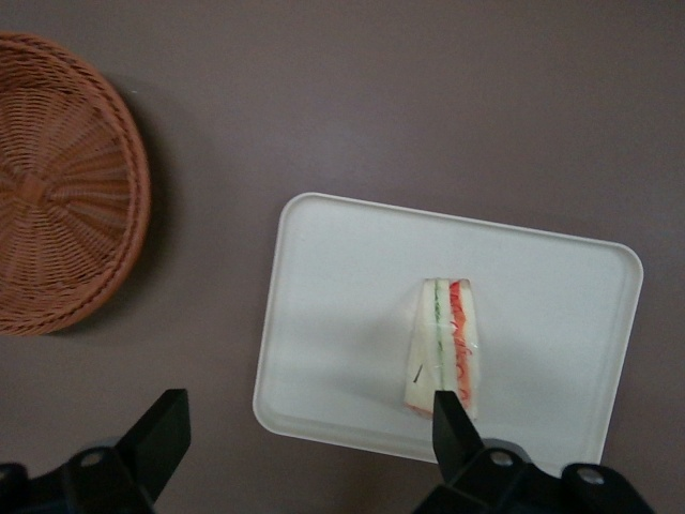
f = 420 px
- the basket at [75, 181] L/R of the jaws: left
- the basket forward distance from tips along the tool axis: 29.5 cm
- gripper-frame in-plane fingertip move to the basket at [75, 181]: left 27.3 cm, then up 9.1 cm
